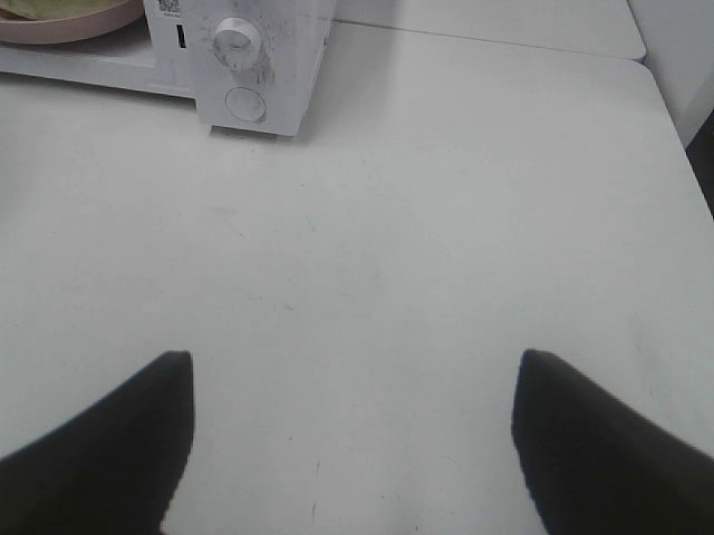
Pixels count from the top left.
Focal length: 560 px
If I'm the end effector, what's the offset to the round button at (247, 105) from my fingertips in cm? No need to be exact.
9 centimeters left, 1 centimeter up, 41 centimeters forward
Move the end effector until it points at the microwave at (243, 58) — how far in each direction, sideways and vertical in cm? No need to be exact.
8 centimeters left, 5 centimeters up
What's the camera depth reading for the microwave in cm? No need to be exact.
44 centimeters
